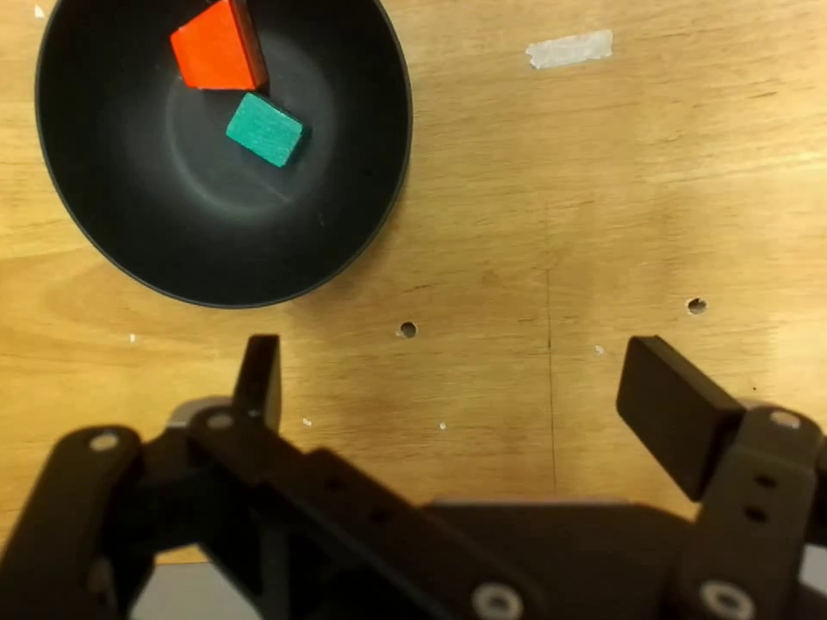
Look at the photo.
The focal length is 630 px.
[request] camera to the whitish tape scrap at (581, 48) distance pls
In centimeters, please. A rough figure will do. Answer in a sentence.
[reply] The distance from the camera to the whitish tape scrap at (581, 48) is 32 cm.
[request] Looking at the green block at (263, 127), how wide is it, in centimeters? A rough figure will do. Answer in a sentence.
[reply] The green block at (263, 127) has a width of 3 cm.
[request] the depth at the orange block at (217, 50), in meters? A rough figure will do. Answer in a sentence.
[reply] Along the camera's viewing axis, the orange block at (217, 50) is 0.29 m out.
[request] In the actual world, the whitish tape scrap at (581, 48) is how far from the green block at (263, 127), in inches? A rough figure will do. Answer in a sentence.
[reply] In the real scene, the whitish tape scrap at (581, 48) and the green block at (263, 127) are separated by 6 in, point to point.
